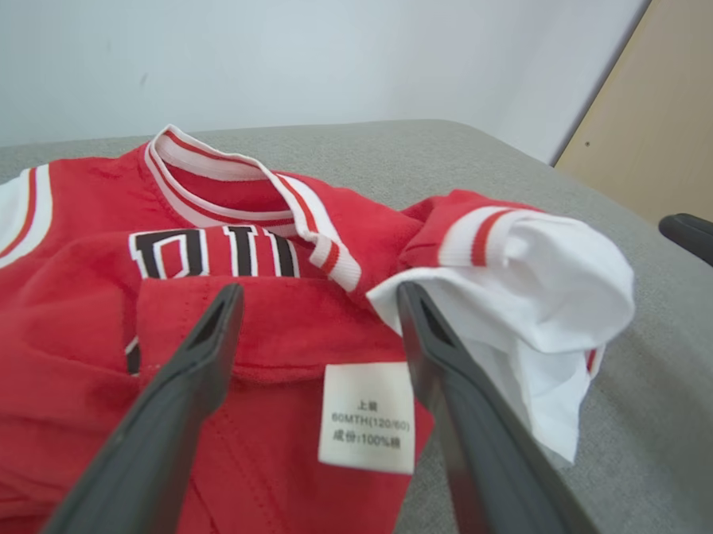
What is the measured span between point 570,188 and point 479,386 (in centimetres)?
47.4

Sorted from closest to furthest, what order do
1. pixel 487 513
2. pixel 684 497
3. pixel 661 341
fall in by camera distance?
pixel 487 513, pixel 684 497, pixel 661 341

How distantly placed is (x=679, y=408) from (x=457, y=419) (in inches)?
9.87

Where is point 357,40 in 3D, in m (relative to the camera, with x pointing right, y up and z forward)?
(0.002, 0.348, 0.585)

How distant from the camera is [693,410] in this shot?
9.71 inches

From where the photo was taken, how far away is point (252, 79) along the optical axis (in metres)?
0.51

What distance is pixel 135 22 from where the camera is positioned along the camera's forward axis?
375mm

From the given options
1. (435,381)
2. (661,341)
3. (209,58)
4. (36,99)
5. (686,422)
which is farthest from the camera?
(209,58)

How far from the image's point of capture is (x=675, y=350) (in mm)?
289

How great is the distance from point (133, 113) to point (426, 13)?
477 millimetres

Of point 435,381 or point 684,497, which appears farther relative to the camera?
point 684,497

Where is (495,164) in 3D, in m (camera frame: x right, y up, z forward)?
(0.164, 0.123, 0.480)

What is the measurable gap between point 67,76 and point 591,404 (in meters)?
0.52

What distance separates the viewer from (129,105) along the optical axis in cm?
41.6

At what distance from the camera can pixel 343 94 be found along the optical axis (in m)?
0.63

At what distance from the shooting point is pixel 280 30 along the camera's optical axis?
49.2 cm

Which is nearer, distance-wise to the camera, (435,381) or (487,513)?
(487,513)

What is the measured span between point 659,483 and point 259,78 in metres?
0.55

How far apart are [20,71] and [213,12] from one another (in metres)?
0.21

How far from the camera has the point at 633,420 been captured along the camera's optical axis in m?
0.22

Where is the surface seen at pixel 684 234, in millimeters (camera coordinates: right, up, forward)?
(168, 17, 211)

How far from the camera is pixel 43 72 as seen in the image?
342 millimetres

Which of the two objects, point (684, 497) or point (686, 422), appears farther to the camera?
point (686, 422)
